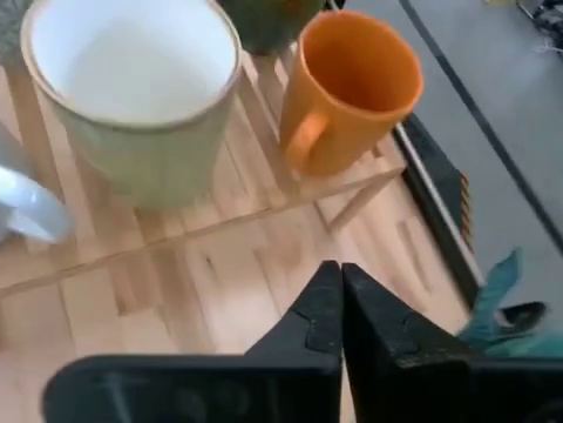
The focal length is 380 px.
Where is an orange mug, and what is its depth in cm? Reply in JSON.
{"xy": [347, 87], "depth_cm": 30.2}
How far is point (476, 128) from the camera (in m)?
1.998
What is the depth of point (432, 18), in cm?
230.6
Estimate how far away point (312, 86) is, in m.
0.241
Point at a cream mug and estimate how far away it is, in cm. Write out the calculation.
Location: (137, 94)
Opposite edges: (51, 103), (231, 103)
Apparent span = 231 - 51 = 180 px
Actual span ~ 7.8 cm
Depth = focal length * actual span / apparent span = 380 * 7.8 / 180 = 16.5 cm
